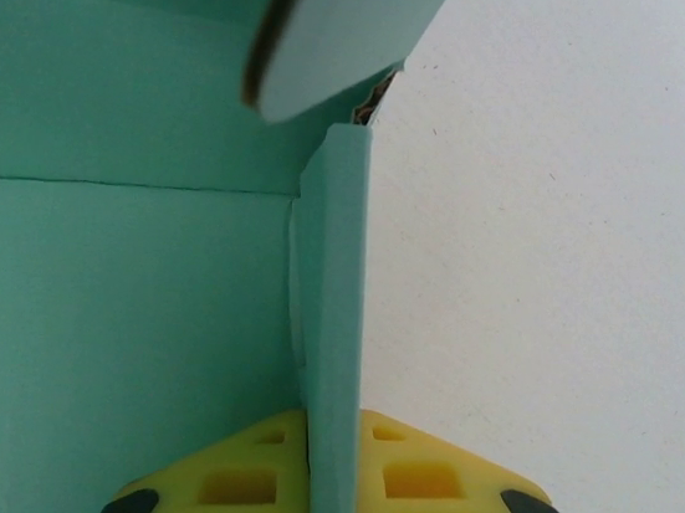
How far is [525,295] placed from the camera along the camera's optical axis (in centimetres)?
12.5

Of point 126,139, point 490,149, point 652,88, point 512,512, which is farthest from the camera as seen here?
point 652,88

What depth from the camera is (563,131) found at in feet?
0.411

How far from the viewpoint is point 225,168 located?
0.328ft

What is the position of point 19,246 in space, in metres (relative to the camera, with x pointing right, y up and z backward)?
(-0.064, 0.002, -0.093)

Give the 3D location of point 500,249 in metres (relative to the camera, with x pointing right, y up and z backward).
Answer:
(0.039, 0.002, -0.120)

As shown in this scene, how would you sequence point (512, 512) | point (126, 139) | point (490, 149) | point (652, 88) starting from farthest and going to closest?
1. point (652, 88)
2. point (490, 149)
3. point (126, 139)
4. point (512, 512)

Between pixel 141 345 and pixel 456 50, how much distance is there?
95 mm

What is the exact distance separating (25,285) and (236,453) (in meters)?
0.057

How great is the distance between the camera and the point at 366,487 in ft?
0.213

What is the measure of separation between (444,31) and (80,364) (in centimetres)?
10.6

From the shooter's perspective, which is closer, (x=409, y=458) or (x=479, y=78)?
(x=409, y=458)

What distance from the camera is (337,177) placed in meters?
0.060

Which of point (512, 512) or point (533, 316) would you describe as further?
point (533, 316)

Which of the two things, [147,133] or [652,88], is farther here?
[652,88]

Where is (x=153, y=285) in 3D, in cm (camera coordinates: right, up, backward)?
(-3.9, -0.6, -9.9)

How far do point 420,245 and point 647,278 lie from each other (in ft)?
0.262

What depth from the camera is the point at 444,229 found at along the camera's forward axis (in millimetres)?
113

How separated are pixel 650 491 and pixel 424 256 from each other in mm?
116

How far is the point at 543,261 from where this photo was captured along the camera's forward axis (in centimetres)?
12.7

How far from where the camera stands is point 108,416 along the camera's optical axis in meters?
0.101

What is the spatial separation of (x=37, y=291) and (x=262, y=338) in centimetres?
4.6

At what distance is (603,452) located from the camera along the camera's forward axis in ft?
0.471
